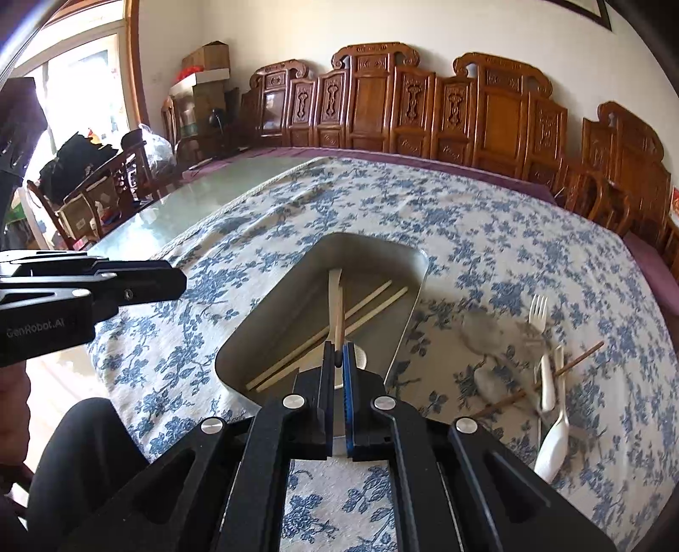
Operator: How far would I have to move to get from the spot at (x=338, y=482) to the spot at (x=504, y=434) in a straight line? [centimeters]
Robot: It comes to 14.1 centimeters.
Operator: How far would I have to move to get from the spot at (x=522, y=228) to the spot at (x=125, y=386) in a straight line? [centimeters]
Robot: It comes to 66.6 centimeters.
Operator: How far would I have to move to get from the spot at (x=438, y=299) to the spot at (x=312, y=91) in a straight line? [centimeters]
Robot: It comes to 160.5 centimeters.
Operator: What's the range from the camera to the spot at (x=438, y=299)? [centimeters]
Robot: About 28.3 centimeters.
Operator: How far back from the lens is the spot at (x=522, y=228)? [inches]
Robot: Somewhere near 15.9 inches.
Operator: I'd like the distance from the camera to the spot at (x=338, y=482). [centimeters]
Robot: Estimated at 15.1 centimeters.
